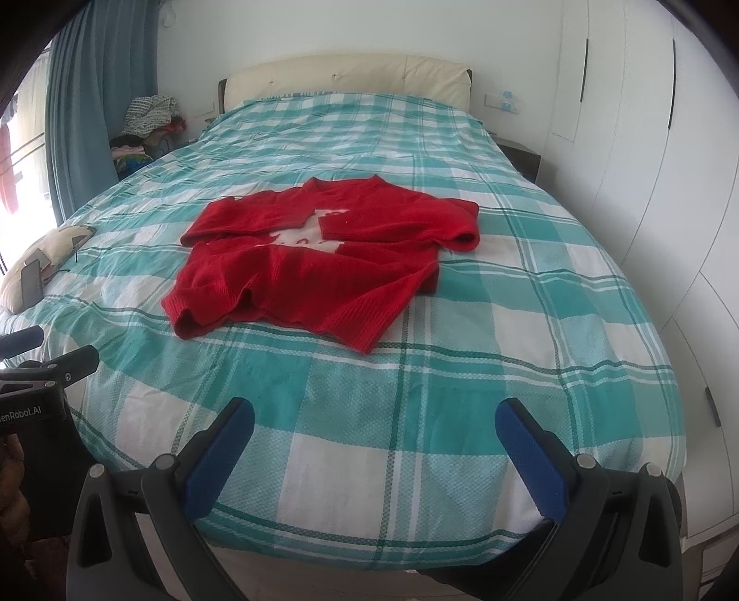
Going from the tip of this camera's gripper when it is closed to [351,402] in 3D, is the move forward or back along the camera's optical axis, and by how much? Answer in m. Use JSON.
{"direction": "forward", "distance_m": 0.096}

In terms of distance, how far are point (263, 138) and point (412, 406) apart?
1.329 meters

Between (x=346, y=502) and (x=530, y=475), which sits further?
(x=346, y=502)

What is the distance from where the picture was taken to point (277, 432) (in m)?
0.202

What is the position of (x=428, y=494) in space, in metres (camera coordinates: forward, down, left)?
(0.179, 0.131, -0.041)

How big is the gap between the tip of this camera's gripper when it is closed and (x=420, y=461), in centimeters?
10.3

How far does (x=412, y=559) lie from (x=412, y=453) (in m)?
0.088

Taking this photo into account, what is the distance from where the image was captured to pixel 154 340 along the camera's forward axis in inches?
9.82

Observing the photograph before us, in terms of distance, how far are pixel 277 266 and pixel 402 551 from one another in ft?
0.952

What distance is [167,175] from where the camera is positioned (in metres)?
0.746

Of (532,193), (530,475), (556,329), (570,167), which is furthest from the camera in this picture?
(570,167)

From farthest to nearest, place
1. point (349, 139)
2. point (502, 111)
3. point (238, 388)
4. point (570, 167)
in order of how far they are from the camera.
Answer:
point (502, 111) > point (570, 167) > point (349, 139) > point (238, 388)

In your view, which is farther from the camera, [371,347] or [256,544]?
[371,347]

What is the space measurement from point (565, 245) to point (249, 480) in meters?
0.533

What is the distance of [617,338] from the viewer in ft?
0.862

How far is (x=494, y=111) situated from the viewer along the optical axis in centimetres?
142.2

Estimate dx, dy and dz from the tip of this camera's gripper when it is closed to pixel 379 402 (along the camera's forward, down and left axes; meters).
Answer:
(0.097, 0.033, -0.005)

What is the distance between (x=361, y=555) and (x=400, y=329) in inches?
8.13

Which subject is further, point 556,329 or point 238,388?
point 556,329

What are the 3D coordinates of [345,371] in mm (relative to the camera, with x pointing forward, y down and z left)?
(243, 46, 24)

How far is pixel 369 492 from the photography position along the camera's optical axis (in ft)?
0.589

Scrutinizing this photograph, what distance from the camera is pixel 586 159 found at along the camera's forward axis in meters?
1.071

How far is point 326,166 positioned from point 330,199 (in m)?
0.241

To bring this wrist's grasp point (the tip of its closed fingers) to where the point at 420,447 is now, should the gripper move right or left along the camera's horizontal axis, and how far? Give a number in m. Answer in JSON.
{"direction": "right", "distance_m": 0.036}

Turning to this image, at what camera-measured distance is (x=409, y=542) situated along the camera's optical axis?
0.521 ft

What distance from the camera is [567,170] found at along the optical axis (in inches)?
50.72

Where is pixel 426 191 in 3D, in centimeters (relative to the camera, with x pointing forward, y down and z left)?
(52.6, -25.4, -10.8)
